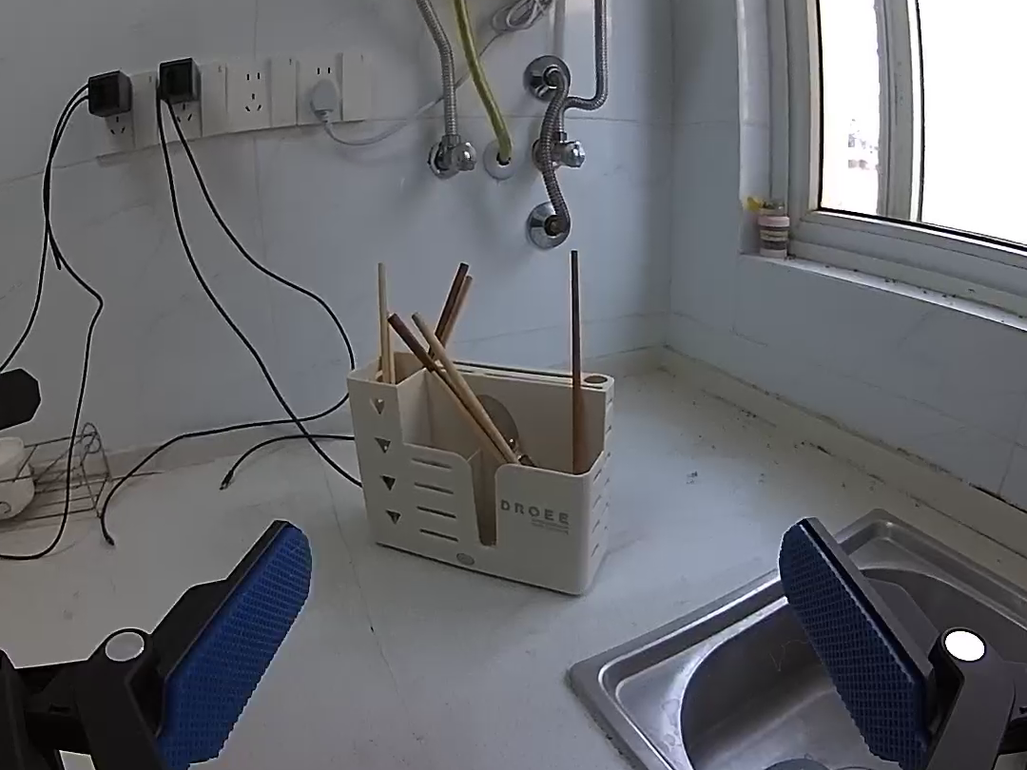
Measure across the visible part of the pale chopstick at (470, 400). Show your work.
True size ≈ 12.9 cm
Edge pixels: (412, 315), (513, 463)
Apparent size = sqrt((513 - 412)^2 + (463 - 315)^2) = 179 px
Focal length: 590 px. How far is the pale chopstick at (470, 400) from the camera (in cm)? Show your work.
Distance = focal length * true size / apparent size = 590 * 12.9 / 179 = 42.5 cm
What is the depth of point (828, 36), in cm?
64.2
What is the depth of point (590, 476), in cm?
41.2
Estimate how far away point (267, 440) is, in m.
0.69
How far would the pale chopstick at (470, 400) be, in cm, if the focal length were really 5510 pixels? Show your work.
Distance = focal length * true size / apparent size = 5510 * 12.9 / 179 = 397.1 cm
